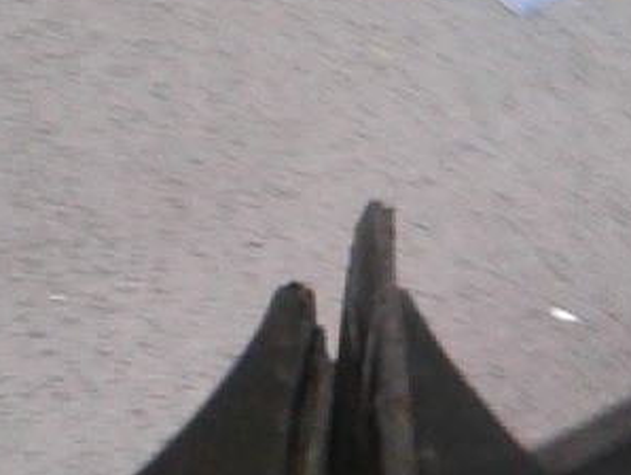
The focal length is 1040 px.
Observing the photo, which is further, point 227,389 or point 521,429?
point 521,429

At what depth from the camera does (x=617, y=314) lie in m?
0.333

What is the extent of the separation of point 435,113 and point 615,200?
0.071 metres

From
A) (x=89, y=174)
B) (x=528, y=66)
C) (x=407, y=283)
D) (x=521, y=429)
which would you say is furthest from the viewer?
(x=528, y=66)

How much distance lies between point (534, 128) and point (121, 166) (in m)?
0.149

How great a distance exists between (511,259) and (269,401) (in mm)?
259

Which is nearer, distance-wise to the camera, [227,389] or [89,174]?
[227,389]

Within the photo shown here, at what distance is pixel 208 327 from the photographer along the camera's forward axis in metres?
0.327

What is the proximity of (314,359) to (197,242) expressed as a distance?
237mm

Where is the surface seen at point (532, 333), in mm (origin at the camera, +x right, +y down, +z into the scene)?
(68, 30, 328)

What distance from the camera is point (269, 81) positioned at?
387 mm

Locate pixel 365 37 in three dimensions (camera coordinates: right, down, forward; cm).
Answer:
(1.9, -7.8, 40.2)

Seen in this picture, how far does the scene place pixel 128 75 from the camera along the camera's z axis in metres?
0.388

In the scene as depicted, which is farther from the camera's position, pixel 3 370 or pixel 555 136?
pixel 555 136

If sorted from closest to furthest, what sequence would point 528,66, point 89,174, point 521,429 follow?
point 521,429
point 89,174
point 528,66

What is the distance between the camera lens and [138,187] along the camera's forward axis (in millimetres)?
357

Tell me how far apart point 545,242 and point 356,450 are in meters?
0.258

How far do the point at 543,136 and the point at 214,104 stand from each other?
121 millimetres

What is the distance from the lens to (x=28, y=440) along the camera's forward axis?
1.001 ft

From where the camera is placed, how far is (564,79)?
391mm

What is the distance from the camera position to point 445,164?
366mm

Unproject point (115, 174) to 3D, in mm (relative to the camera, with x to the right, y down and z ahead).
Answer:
(-69, -22, 361)

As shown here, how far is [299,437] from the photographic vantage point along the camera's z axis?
9.3cm
